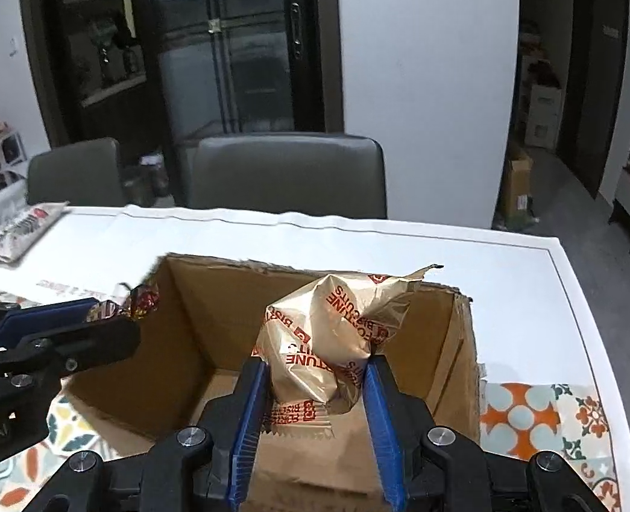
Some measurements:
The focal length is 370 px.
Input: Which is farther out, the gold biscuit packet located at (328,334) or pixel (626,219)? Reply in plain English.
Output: Depth comparison of the gold biscuit packet located at (328,334) and pixel (626,219): the farther is pixel (626,219).
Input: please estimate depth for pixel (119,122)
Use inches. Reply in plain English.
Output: The camera is separated from pixel (119,122) by 80.6 inches.
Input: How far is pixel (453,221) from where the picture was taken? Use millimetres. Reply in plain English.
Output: The camera sees pixel (453,221) at a depth of 1393 millimetres.
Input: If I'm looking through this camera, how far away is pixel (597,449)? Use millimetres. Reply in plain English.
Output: The distance between the lens and pixel (597,449) is 247 millimetres.
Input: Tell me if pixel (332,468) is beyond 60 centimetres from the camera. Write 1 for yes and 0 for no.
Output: 0
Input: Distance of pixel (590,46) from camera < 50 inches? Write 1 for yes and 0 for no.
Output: 0
